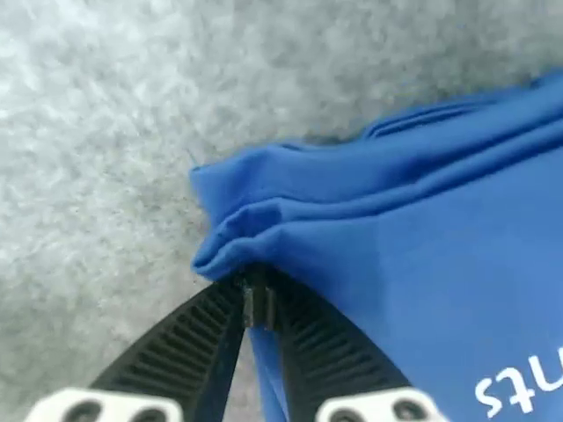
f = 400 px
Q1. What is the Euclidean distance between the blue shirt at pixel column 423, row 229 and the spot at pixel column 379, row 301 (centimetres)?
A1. approx 2.7 cm

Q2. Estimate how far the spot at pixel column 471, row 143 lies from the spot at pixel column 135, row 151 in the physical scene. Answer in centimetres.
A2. Close to 8.8 cm.

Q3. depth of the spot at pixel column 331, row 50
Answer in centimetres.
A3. I'd estimate 9.8 cm.

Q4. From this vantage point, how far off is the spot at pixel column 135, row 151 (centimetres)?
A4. It's 11.0 cm away.

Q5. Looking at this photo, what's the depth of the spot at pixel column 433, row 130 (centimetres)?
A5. Estimated at 9.9 cm.

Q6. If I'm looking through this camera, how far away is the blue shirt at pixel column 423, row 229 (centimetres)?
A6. About 11.0 cm from the camera.

